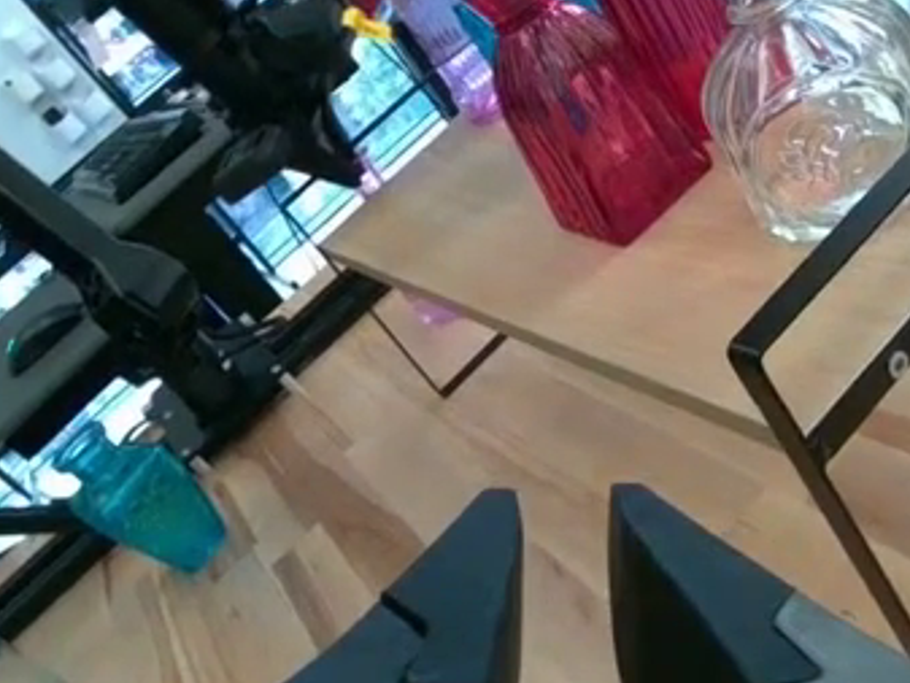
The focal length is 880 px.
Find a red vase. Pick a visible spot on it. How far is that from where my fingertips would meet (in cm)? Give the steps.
Where the fingertips would meet: pixel (563, 523), depth ≈ 10.9 cm
Red vase: pixel (614, 155), depth ≈ 33.2 cm
Forward = object depth − fingertip depth = 33.2 − 10.9 = 22.3 cm
Right of the fingertips ≈ 4.1 cm
Down from the fingertips ≈ -10.2 cm
Total distance = √(forward² + right² + down²) = √(22.3² + 4.1² + (-10.2)²) = 24.9 cm
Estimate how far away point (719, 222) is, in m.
0.317
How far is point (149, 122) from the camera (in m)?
1.323
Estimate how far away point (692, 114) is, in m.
0.347
